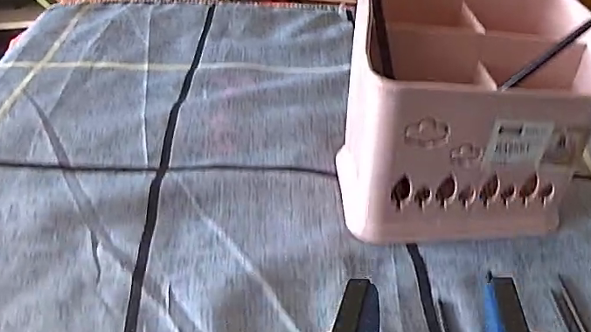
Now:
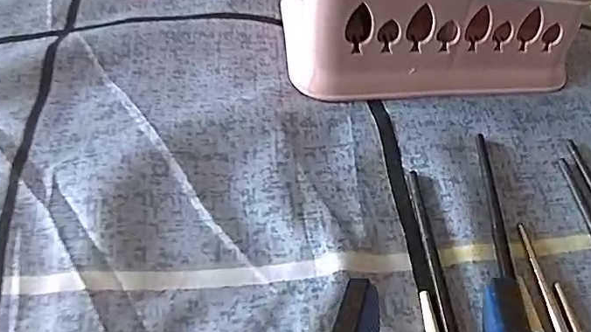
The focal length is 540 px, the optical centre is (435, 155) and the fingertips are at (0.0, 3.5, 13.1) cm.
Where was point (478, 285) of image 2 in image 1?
out of view
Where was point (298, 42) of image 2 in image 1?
[353, 198]
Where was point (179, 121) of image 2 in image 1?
[267, 255]
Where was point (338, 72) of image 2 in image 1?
[384, 224]
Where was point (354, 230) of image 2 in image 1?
out of view
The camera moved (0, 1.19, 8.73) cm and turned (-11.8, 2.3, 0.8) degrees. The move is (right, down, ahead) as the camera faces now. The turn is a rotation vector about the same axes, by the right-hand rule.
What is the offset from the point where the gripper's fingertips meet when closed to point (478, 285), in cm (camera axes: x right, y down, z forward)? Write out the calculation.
Match in image 1: out of view, so can't triangulate
Depth ≈ 19.1 cm
Right of the camera = (x − centre x) × depth ÷ focal length = (478 − 435) × 19.1 ÷ 540 = 1.5 cm
Down from the camera = (y − centre y) × depth ÷ focal length = (285 − 155) × 19.1 ÷ 540 = 4.6 cm
Offset = (right, down, depth) − fingertips = (1.5, 4.6, 19.1) − (0.0, 3.5, 13.1) = (1.5, 1.1, 6.0) cm
Is that point where the fingertips would close? no
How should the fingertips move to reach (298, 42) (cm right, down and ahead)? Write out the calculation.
Match in image 1: (353, 198)
Lens distortion: too large to triangulate
Depth ≈ 25.0 cm
Right of the camera ≈ -6.6 cm
Down from the camera ≈ -5.5 cm
Offset = (right, down, depth) − fingertips = (-6.6, -5.5, 25.0) − (0.0, 3.5, 13.1) = (-6.6, -9.0, 11.9) cm
Is that point where the fingertips would close? no
